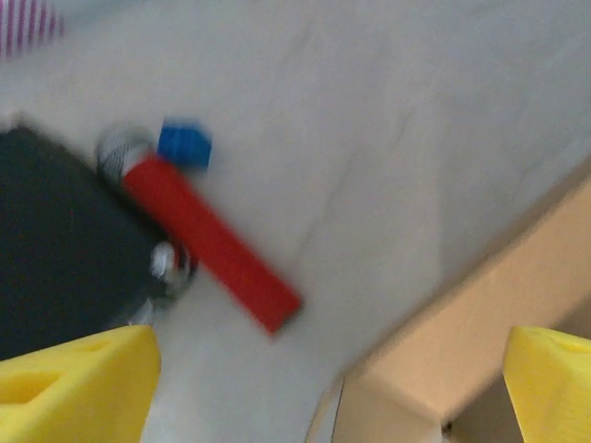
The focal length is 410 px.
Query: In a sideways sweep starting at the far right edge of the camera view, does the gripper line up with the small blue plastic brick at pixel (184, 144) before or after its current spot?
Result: After
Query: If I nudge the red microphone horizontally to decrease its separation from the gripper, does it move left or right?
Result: Right
